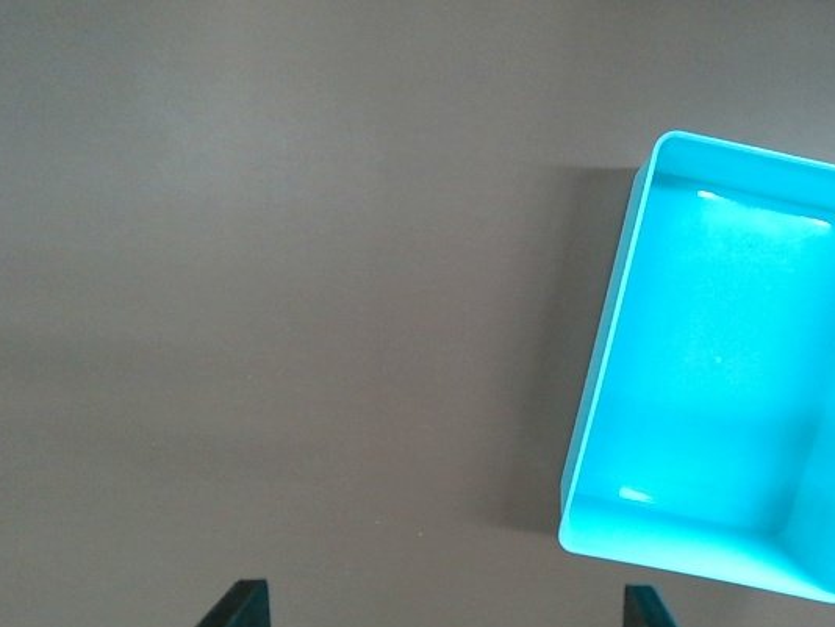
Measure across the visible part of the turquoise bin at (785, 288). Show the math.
True span ≈ 31.9 cm
Edge pixels: (719, 579), (819, 163)
Span in the image = √((819 - 719)² + (579 - 163)²) = 428 px
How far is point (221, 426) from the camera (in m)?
0.565
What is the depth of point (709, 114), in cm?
50.1
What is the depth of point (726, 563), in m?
0.501
